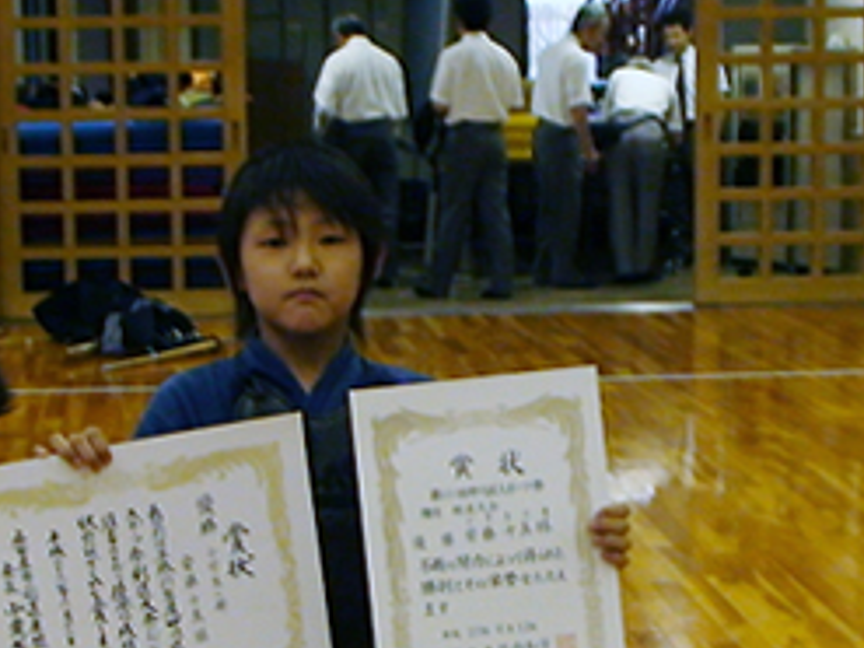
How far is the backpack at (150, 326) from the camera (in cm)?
992.2
